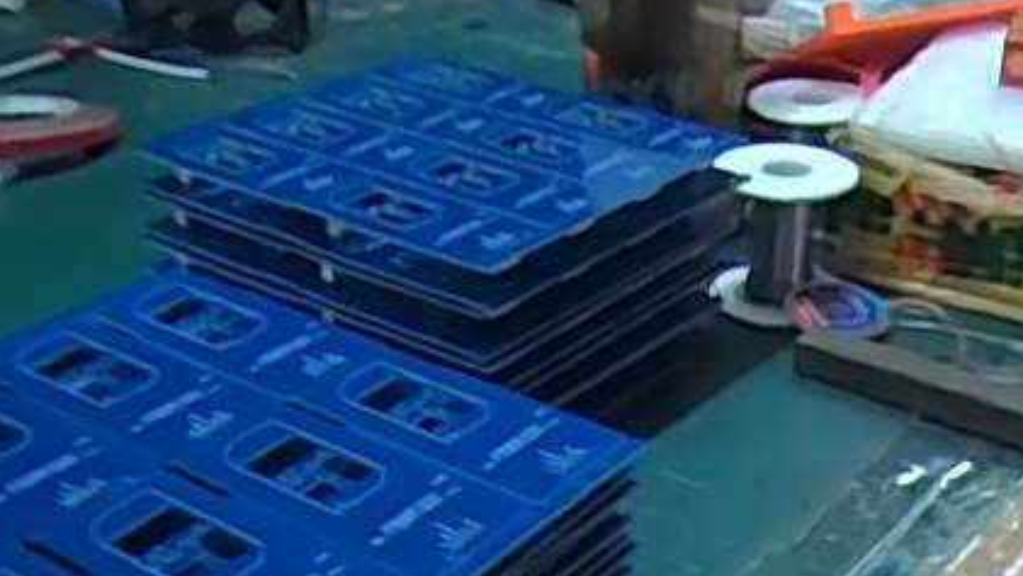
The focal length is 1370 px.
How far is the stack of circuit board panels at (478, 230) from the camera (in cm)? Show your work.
Edge pixels: (151, 144), (693, 323)
True span ≈ 23.9 cm
Apparent span = sqrt((693 - 151)^2 + (323 - 144)^2) = 571 px
Distance = focal length * true span / apparent span = 1370 * 23.9 / 571 = 57.3 cm
